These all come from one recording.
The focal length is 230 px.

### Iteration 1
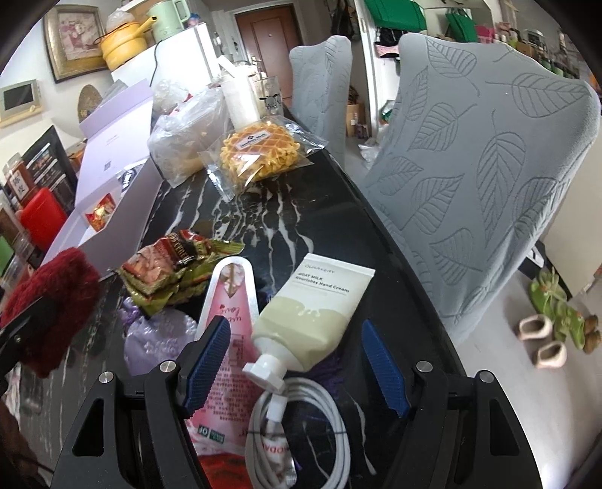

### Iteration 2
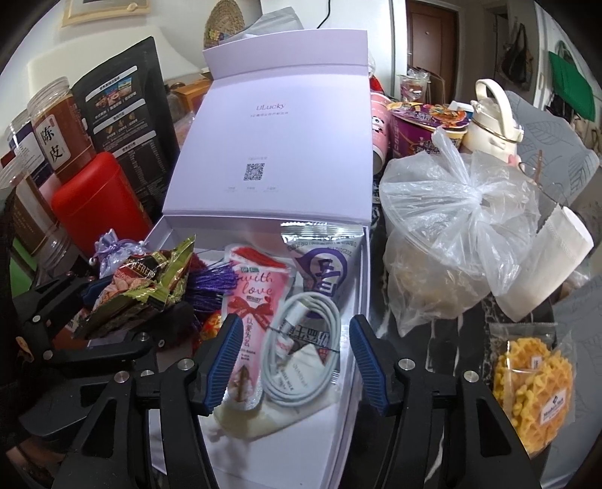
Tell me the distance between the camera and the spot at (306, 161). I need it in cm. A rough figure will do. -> ~20 cm
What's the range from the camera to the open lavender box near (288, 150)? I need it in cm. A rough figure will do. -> ~21 cm
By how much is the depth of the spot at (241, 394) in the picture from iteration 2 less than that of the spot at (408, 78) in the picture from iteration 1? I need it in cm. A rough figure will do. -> 20 cm
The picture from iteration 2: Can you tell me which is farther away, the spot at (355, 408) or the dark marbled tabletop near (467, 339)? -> The dark marbled tabletop near (467, 339)
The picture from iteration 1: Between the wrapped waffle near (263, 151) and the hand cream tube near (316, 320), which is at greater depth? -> The wrapped waffle
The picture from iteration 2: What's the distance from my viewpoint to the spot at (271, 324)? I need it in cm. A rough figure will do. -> ~16 cm
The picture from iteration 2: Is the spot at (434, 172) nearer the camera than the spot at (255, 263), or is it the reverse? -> The spot at (434, 172)
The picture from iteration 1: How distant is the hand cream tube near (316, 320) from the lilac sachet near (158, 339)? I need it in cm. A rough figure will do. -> ~10 cm
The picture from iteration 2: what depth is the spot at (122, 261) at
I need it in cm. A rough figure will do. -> ~16 cm
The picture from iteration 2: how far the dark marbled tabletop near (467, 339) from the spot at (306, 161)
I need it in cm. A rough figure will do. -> ~23 cm
